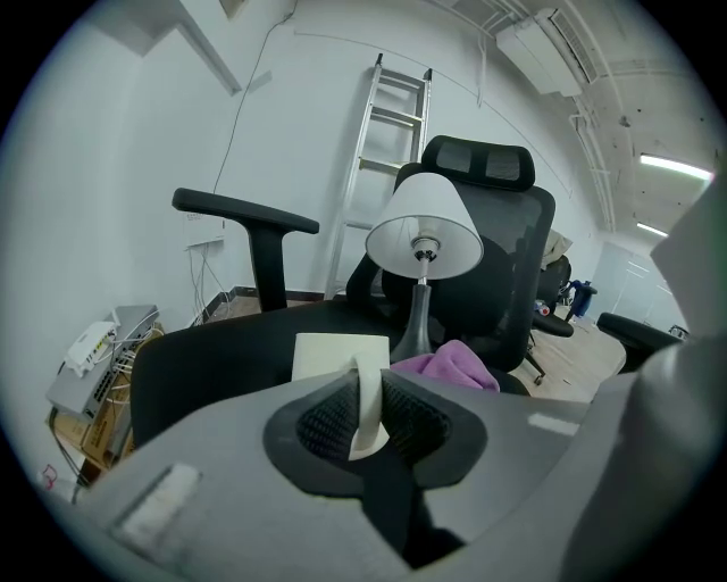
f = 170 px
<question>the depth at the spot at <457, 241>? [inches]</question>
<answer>The spot at <457, 241> sits about 12.0 in away.</answer>
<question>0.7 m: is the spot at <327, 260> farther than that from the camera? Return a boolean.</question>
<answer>true</answer>
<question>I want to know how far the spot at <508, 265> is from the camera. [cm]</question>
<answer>Around 34.6 cm.</answer>
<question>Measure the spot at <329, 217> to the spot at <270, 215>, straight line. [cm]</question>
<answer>Around 96.7 cm.</answer>
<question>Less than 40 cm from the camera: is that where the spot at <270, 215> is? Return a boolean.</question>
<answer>true</answer>
